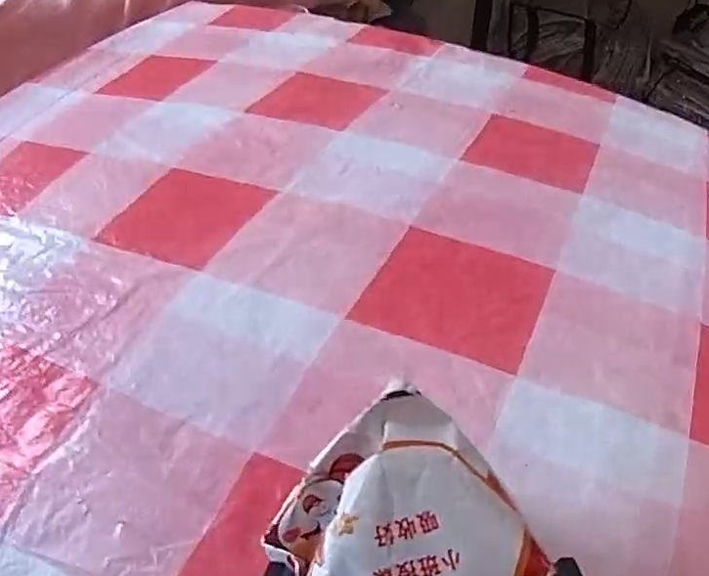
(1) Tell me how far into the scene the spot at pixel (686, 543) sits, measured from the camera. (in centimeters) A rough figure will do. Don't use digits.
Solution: Thirteen centimetres.
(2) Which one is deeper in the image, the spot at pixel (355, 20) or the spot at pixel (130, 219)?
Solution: The spot at pixel (355, 20).
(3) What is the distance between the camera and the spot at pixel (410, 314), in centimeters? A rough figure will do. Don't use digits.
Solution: Nineteen centimetres.
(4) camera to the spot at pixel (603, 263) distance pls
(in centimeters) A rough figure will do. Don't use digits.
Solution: Twenty-one centimetres.
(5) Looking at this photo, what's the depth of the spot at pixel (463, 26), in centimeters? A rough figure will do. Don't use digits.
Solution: One hundred eighteen centimetres.
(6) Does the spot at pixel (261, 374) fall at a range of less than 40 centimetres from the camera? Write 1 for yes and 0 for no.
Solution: 1
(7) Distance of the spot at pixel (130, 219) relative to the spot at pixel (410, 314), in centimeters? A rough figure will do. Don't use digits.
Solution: Twelve centimetres.
